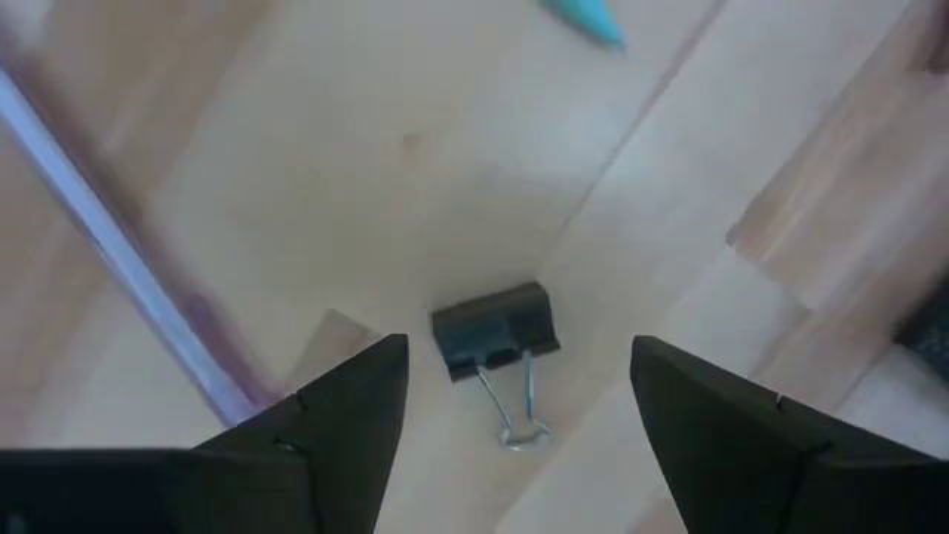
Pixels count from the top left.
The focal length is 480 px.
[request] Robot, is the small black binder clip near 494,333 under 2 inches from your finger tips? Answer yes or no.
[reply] Yes
